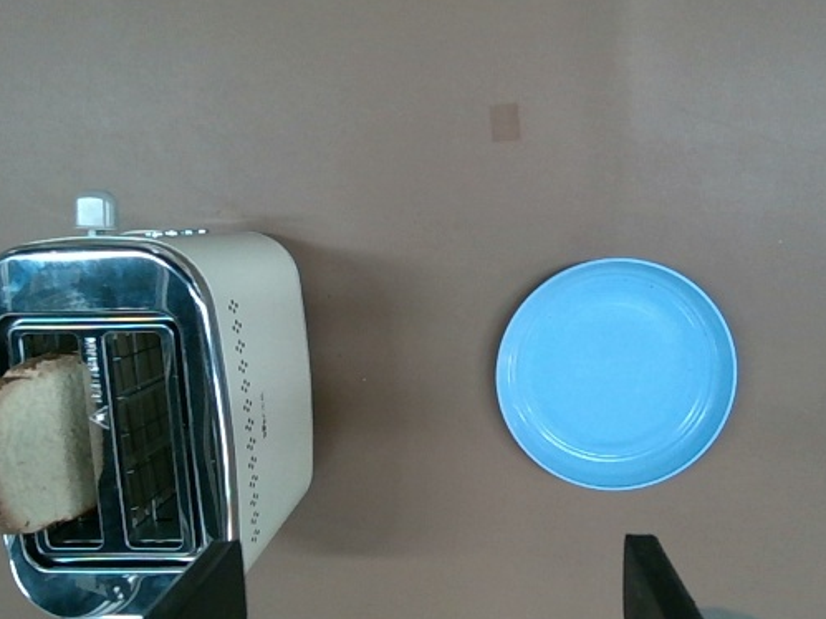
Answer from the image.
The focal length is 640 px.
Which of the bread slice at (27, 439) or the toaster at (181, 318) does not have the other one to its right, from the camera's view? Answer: the toaster
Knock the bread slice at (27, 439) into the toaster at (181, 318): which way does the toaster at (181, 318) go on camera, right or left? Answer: right
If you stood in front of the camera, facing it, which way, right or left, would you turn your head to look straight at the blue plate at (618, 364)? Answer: left
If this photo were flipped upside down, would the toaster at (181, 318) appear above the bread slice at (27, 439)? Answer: no
